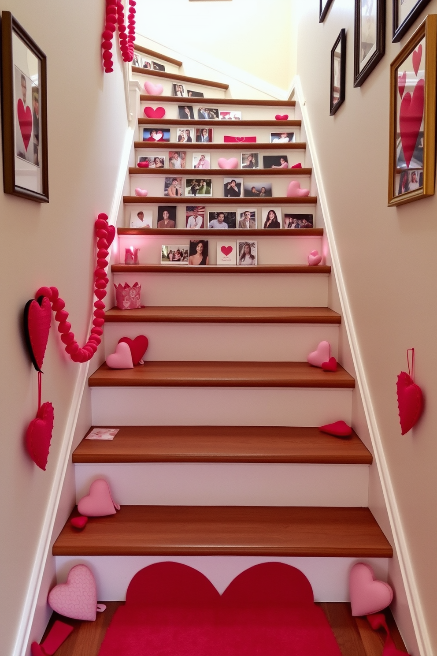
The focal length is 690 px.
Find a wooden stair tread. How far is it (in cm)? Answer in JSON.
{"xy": [228, 532], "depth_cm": 218.7}
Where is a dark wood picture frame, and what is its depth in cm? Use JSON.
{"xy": [338, 73], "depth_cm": 285.8}
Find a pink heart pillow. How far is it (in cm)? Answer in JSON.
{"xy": [368, 591], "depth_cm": 207.7}
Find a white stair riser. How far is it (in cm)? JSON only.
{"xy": [220, 571], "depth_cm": 216.6}
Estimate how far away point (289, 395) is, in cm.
251.9
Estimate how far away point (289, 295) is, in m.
3.010
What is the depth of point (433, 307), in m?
1.832
